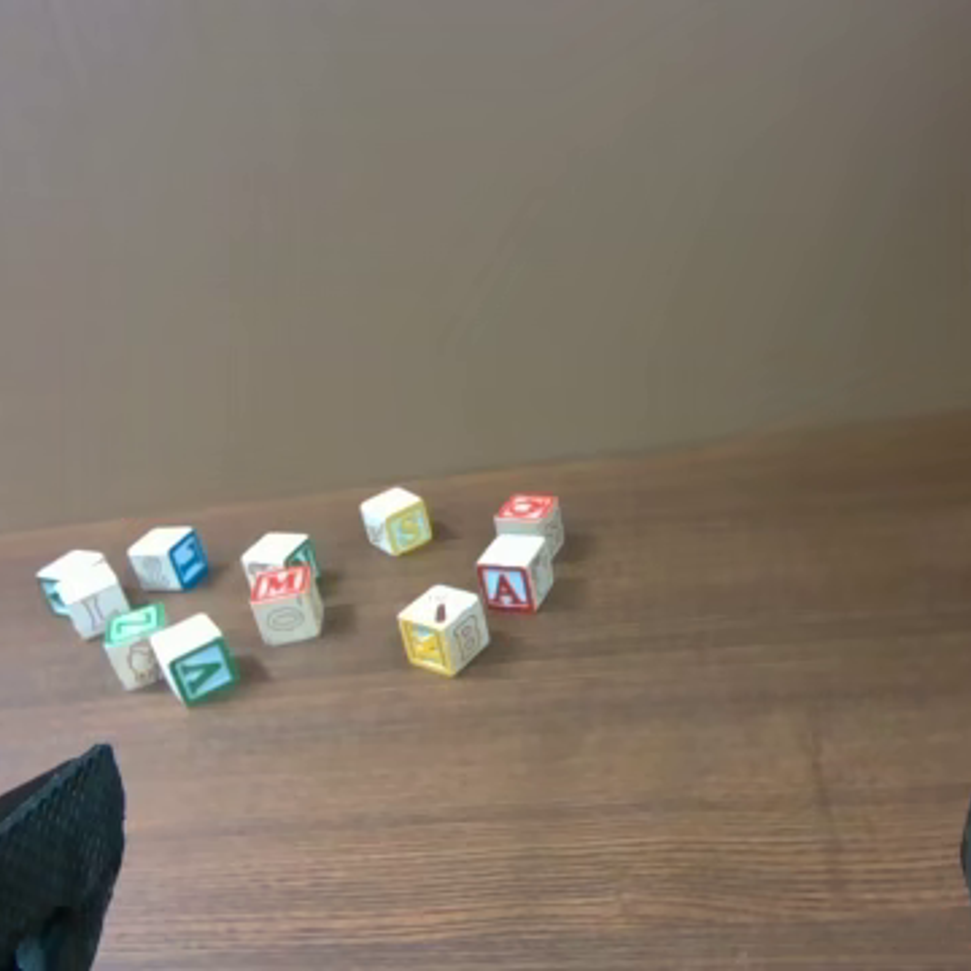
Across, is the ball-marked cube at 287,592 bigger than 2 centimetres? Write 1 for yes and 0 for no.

1

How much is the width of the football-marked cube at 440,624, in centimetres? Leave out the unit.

4.7

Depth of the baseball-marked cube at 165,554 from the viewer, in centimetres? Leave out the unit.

53.9

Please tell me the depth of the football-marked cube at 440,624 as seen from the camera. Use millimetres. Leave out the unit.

416

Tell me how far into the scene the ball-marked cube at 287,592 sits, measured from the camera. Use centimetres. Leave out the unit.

47.2

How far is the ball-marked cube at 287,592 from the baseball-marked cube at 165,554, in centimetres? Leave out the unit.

11.7

